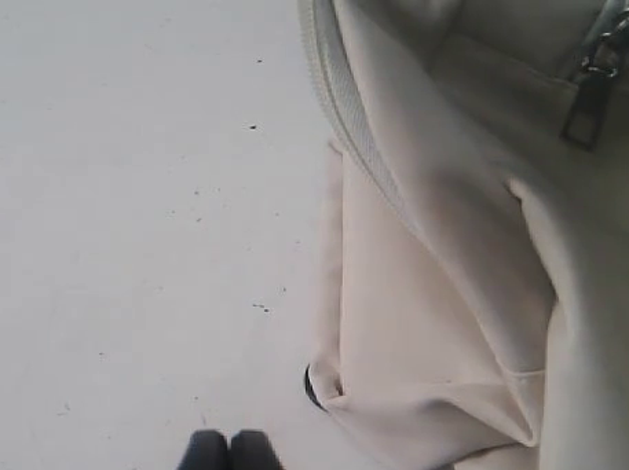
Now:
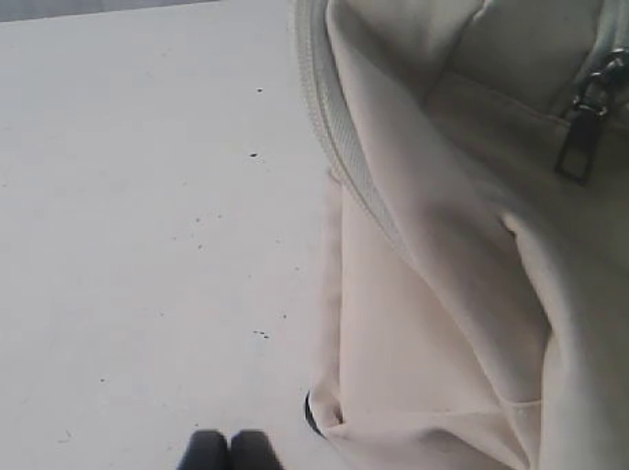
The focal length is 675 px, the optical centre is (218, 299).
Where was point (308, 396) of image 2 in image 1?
[309, 369]
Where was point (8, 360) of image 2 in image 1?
[6, 334]
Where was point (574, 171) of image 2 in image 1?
[581, 136]
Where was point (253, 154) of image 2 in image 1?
[253, 126]
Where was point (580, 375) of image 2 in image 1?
[585, 344]
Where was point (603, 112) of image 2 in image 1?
[613, 73]
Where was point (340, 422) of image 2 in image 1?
[340, 394]
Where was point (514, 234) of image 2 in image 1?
[520, 200]
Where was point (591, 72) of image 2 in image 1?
[601, 32]
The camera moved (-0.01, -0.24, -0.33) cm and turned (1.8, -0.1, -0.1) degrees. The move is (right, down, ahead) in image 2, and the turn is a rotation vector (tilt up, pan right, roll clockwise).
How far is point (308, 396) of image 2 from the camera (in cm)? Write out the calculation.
Same point in image 1: (309, 369)
Lens distortion: small
Corrected for the turn = (309, 369) rotated by (-1.8, 0.1, 0.1) degrees = (310, 391)
Parallax in y = 391 - 396 = -5 px, too small to triangulate
Depth ≈ 26.6 cm
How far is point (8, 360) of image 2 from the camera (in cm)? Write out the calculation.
Same point in image 1: (6, 334)
Lens distortion: small
Corrected for the turn = (6, 334) rotated by (-1.8, 0.1, 0.1) degrees = (7, 355)
Parallax in y = 355 - 360 = -5 px, too small to triangulate
Depth ≈ 31.3 cm
